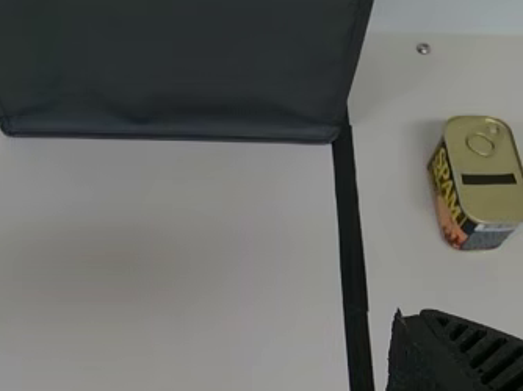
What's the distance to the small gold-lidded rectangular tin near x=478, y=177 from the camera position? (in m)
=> 0.465 m
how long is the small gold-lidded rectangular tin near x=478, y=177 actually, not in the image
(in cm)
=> 10.9 cm
